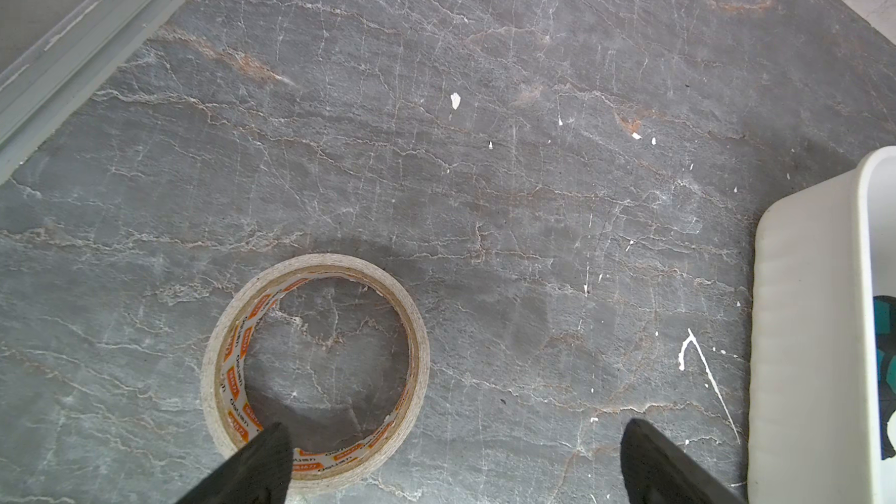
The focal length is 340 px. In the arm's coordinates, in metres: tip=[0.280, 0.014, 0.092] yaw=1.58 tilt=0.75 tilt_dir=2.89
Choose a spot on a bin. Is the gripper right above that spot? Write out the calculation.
Bin: at (808, 331)
Going straight down, the gripper lands at: (419, 407)
Gap right in the picture ≈ 0.209 m
Gap up in the picture ≈ 0.034 m
Picture right, in the arm's axes = (cos(yaw), sin(yaw)) = (cos(1.58), sin(1.58)) = (-0.009, 1.000)
Picture up, in the arm's axes = (-sin(yaw), cos(yaw)) = (-1.000, -0.009)
Move = gap right · picture right + gap up · picture up = 0.209 · (-0.009, 1.000) + 0.034 · (-1.000, -0.009) = (-0.036, 0.209) m
New position = tip + move = (0.280, 0.014) + (-0.036, 0.209) = (0.244, 0.223) m
Distance to move = √((-0.036)² + 0.209²) = 0.212 m
Lined up (within 0.02 m)? 0.212 ≥ 0.02, so no
